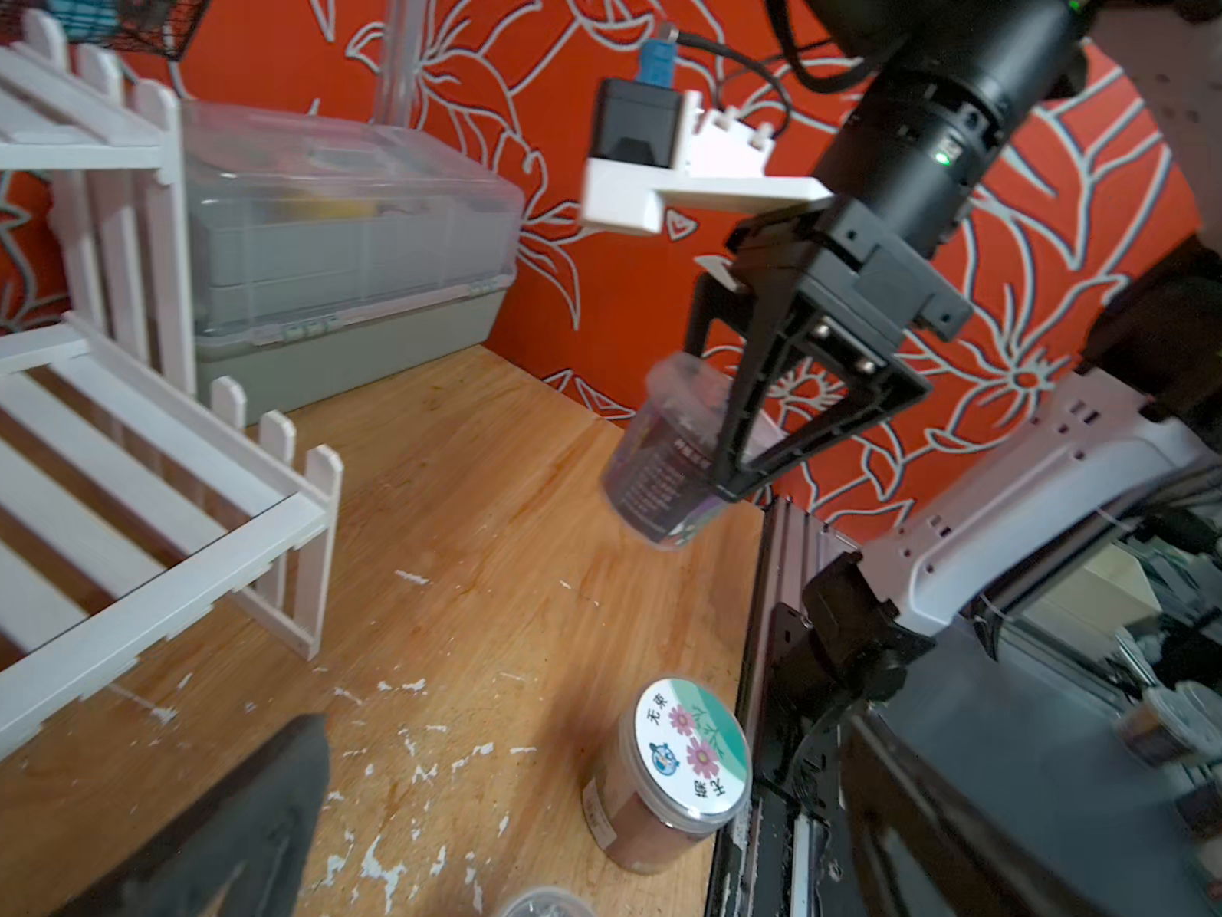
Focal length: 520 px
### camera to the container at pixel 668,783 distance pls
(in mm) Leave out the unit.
294

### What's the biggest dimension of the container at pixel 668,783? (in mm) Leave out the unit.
116

